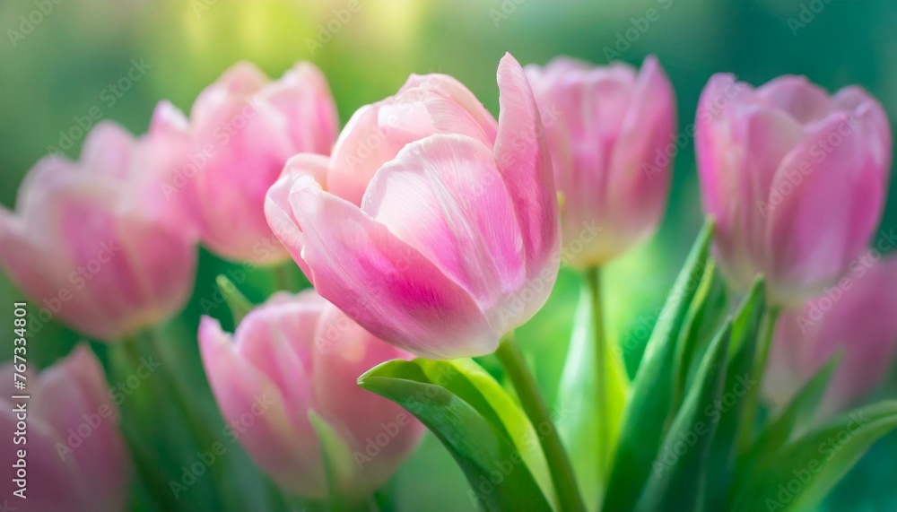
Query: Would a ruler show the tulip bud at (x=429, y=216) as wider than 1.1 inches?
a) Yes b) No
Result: a
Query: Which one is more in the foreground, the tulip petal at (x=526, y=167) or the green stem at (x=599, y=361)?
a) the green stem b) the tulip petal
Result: b
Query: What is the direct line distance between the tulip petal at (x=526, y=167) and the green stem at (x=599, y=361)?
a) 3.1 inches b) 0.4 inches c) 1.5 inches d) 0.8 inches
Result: a
